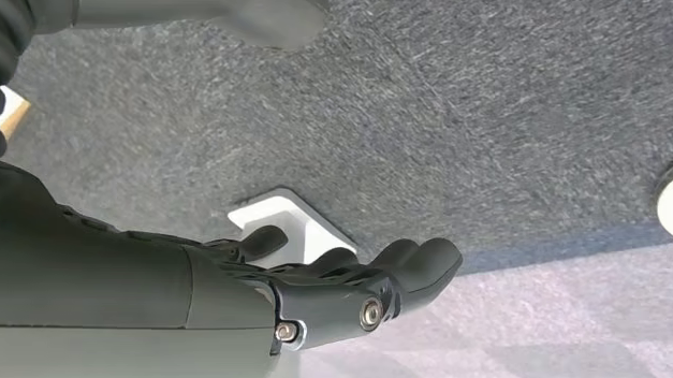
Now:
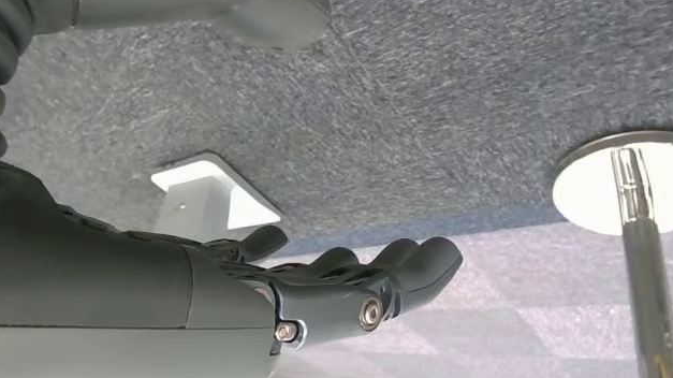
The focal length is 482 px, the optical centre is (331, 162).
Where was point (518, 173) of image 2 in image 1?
[614, 190]
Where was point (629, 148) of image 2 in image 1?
out of view
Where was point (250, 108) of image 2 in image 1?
[320, 141]
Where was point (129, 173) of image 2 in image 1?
[207, 212]
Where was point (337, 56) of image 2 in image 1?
[405, 81]
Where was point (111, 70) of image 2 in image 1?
[186, 114]
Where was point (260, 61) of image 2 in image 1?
[327, 93]
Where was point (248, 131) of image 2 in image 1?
[319, 164]
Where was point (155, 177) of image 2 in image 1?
[231, 215]
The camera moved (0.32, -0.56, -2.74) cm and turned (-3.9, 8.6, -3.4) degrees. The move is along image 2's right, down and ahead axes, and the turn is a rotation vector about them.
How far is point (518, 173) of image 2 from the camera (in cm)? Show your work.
Match in image 1: (614, 190)
Lens distortion: small
With the camera's turn undone = (614, 190) rotated by (3.9, -8.6, 3.4) degrees = (522, 170)
Parallax in x = 522 - 518 = 4 px, too small to triangulate
Depth by eye ≈ 111.5 cm
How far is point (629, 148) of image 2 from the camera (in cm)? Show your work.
Match in image 1: out of view, so can't triangulate
Depth by eye ≈ 94.2 cm
